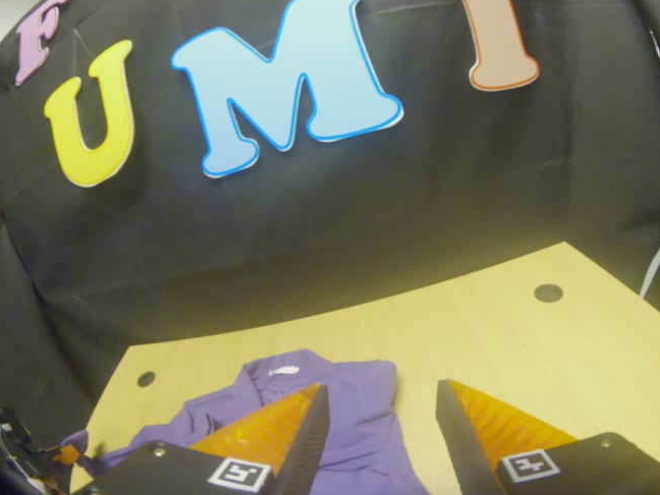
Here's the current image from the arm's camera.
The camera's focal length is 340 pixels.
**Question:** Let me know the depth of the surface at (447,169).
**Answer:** About 54.7 cm from the camera.

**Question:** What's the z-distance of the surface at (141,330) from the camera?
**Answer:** Somewhere near 77.2 cm.

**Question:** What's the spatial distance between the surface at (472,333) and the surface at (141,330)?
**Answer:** Straight line: 81.3 cm.

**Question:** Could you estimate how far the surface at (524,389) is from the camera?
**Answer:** I'd say 35.5 cm.

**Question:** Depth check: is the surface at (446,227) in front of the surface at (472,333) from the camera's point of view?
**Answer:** no

